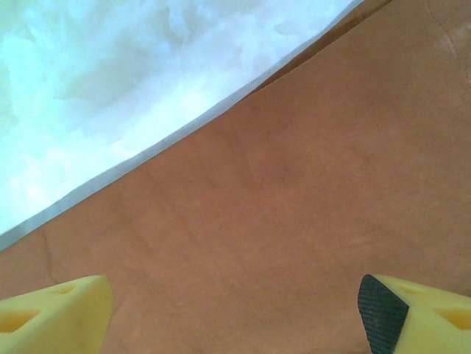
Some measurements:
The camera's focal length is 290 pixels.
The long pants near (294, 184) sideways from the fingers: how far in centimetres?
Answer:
3.4 centimeters right
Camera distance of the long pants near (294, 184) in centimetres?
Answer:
16.7 centimeters
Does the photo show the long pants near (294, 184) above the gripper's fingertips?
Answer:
yes
